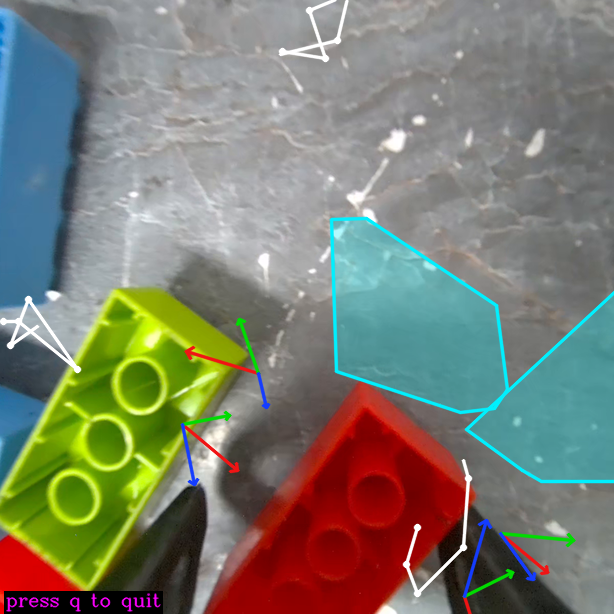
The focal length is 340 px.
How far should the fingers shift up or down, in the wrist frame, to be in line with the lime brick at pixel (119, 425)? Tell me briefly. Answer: A correction of 27 mm up.
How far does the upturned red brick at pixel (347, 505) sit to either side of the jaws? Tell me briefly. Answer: Roughly 6 mm right.
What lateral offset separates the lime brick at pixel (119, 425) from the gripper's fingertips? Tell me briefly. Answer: Best guess: 48 mm left.
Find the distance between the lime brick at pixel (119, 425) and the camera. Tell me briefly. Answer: Estimated at 82 mm.
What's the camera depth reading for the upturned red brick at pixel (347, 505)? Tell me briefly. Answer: Around 82 mm.
